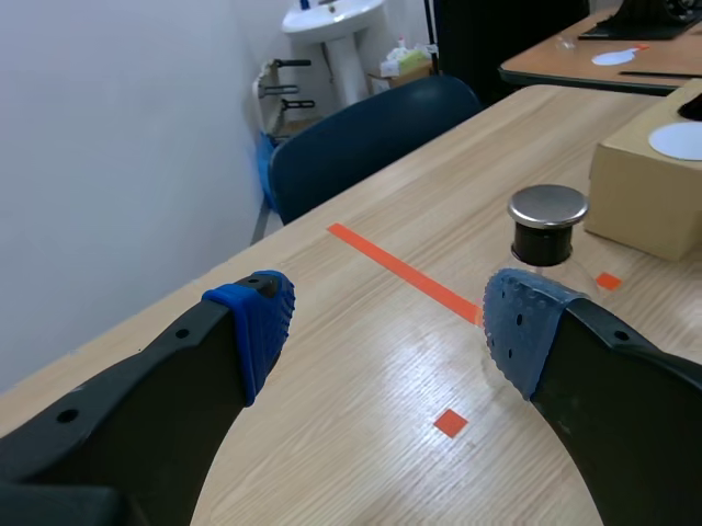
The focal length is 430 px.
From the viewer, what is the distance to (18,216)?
2.547 feet

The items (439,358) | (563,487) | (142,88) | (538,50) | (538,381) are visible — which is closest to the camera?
(538,381)

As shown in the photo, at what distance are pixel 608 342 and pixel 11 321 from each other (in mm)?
910

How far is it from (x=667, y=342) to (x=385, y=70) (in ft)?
7.116

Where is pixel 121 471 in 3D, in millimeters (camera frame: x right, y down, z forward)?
(-39, 34, 72)

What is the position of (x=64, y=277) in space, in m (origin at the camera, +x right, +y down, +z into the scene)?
(-0.571, 0.011, 0.840)

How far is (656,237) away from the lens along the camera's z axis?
1.366 feet

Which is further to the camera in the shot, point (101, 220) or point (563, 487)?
point (101, 220)

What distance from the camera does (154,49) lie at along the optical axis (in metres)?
1.343

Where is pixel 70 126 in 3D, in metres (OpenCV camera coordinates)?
(-0.622, -0.320, 0.935)

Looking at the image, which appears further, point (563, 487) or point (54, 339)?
point (54, 339)

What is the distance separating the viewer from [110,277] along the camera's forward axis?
95.5cm

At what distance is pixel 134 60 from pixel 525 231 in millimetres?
1336

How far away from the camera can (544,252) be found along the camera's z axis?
0.941 feet

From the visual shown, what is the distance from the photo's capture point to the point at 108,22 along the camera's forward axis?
114.7cm

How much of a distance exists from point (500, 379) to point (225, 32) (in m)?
2.193

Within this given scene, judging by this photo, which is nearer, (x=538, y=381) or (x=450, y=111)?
(x=538, y=381)

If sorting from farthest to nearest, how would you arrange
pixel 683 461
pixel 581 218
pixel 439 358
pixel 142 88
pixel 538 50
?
1. pixel 142 88
2. pixel 538 50
3. pixel 439 358
4. pixel 581 218
5. pixel 683 461

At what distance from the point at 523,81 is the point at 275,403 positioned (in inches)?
32.11

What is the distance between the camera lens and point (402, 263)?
0.511m

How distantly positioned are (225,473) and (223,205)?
134.8 centimetres

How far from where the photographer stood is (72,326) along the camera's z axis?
83.8 centimetres

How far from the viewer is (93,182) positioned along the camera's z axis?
3.175 ft
